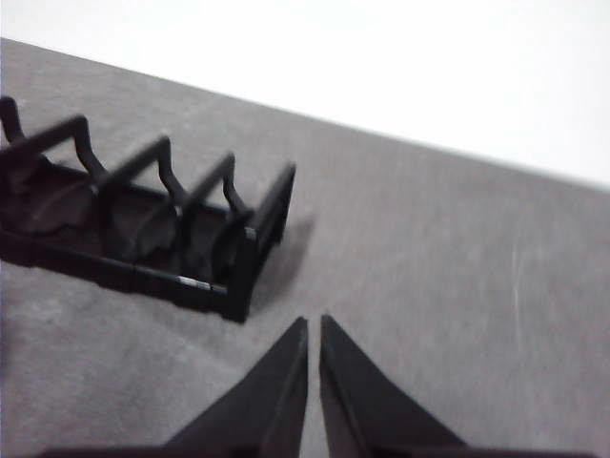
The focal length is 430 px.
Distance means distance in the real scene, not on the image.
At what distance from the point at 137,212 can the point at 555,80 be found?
1.985 ft

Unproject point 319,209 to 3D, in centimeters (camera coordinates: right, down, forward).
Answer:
(0.8, -1.9, 45.7)

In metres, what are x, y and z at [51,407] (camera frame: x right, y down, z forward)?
(-0.137, 0.095, 0.226)

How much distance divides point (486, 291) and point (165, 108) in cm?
48.9

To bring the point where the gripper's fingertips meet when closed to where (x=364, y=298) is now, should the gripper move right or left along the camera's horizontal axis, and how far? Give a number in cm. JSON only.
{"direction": "right", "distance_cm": 4.1}

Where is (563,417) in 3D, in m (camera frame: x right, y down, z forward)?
(0.164, 0.124, 0.282)

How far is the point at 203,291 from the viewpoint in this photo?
297mm

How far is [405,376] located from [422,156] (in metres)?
0.436

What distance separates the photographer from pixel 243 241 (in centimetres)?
26.6

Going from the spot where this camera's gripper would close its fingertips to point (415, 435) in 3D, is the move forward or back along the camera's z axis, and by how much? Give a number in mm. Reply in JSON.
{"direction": "back", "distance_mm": 55}

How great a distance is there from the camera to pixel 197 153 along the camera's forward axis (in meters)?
0.516

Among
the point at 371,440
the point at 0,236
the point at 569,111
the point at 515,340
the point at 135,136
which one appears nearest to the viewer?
the point at 371,440

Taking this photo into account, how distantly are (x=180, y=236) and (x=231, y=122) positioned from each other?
380 mm

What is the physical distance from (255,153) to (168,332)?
0.315 m

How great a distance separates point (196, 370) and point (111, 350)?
0.053m

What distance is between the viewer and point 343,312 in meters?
0.329

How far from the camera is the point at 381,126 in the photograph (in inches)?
28.02

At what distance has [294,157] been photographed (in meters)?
0.558

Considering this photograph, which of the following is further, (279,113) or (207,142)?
(279,113)

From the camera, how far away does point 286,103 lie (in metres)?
0.721

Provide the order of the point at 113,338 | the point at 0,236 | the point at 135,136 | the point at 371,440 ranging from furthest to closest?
the point at 135,136, the point at 0,236, the point at 113,338, the point at 371,440

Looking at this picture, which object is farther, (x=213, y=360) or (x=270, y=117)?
(x=270, y=117)

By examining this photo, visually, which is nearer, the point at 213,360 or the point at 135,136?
the point at 213,360

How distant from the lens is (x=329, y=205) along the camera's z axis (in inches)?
18.40

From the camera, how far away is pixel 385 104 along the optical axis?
2.275ft

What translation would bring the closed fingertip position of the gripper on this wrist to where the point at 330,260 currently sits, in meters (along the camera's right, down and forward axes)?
(0.015, -0.001, 0.260)

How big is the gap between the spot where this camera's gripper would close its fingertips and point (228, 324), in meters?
0.187
